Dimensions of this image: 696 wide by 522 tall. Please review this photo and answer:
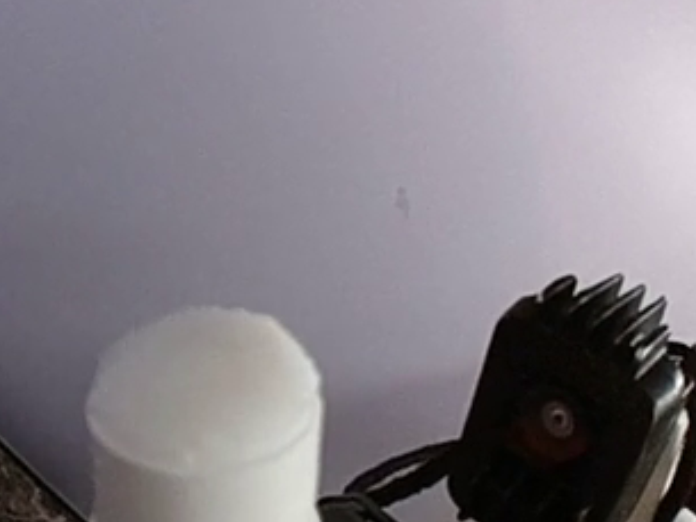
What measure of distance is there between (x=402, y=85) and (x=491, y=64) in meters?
0.080

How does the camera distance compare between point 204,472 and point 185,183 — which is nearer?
point 204,472

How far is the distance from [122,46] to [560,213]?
413 millimetres

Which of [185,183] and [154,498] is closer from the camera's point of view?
[154,498]

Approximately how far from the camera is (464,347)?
688mm

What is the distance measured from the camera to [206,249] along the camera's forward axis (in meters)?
0.678

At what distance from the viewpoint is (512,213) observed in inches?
26.46

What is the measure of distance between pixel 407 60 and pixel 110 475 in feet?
2.051

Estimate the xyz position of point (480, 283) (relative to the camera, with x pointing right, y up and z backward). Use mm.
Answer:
(116, -21, -680)

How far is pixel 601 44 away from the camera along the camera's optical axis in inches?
25.60

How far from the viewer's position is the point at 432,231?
2.213ft

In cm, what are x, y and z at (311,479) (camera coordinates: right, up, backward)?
(-0.3, -1.9, -6.7)

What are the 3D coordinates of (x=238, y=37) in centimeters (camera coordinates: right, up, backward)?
(-9.2, 19.2, -65.1)

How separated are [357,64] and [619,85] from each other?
9.23 inches

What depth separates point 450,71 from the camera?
0.655 m

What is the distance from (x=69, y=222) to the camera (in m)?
0.675

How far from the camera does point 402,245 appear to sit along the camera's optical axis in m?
0.676

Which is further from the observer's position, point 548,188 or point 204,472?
point 548,188

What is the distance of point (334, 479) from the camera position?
27.81 inches

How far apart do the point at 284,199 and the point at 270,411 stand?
61.3 cm

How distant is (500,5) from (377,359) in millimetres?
324
